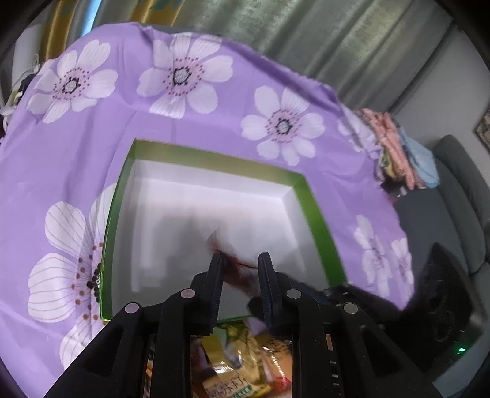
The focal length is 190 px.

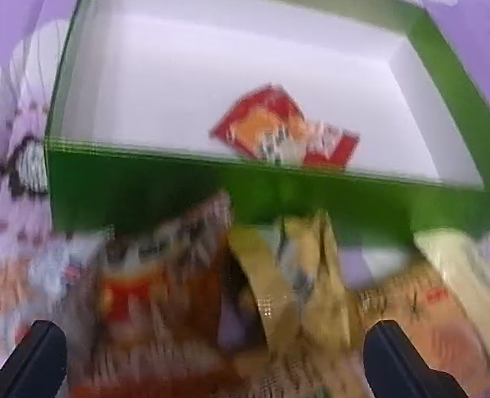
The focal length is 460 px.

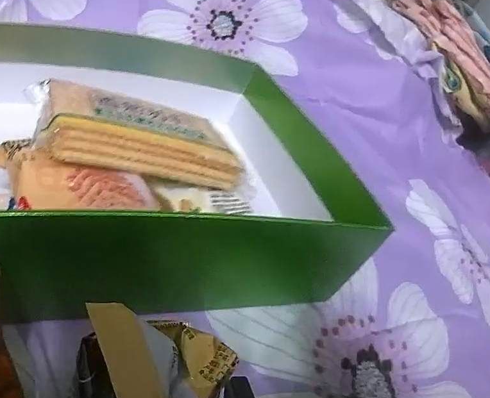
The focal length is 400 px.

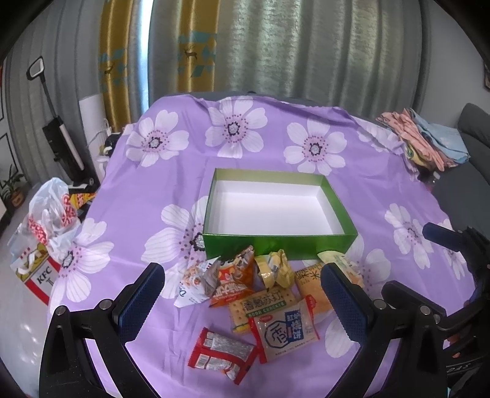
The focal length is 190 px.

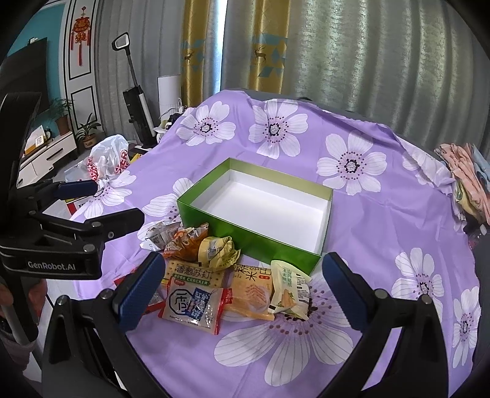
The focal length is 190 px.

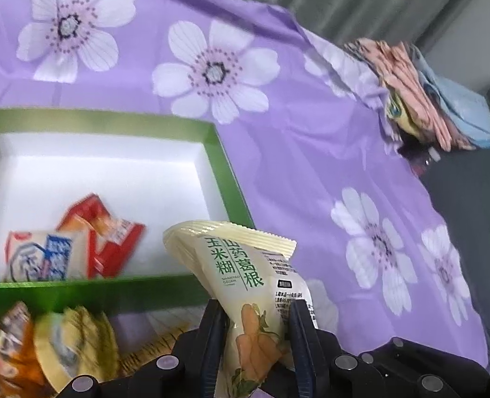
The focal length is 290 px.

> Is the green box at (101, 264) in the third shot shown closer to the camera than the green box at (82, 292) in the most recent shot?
Yes.
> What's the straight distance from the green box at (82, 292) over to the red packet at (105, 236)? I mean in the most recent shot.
8.2 centimeters.
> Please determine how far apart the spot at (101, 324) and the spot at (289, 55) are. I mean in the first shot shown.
108.9 centimeters.
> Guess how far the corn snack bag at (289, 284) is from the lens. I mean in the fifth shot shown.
25.4 centimeters.
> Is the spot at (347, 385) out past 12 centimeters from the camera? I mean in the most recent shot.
No.
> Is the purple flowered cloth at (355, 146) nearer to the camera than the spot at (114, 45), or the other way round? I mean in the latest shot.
The spot at (114, 45).
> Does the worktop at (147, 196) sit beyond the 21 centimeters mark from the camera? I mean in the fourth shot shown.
Yes.
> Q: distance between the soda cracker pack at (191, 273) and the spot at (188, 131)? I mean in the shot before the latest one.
58.9 centimeters.
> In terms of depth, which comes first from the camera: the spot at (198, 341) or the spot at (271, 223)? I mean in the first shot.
The spot at (198, 341).
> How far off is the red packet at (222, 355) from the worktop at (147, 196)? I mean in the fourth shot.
38.7 centimeters.
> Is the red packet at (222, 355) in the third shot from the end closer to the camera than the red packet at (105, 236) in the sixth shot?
Yes.
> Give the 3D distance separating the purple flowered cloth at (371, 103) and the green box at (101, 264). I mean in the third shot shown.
54.2 centimeters.
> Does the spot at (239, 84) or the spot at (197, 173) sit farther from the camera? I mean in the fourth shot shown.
The spot at (239, 84).
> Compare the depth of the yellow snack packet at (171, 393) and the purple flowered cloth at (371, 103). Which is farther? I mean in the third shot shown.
The purple flowered cloth.
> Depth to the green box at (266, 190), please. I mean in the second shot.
19.9 centimeters.
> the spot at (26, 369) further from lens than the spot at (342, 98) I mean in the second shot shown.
No.
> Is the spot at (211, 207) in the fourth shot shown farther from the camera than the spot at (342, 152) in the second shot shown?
Yes.
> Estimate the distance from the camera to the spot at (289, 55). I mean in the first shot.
67.2 centimeters.
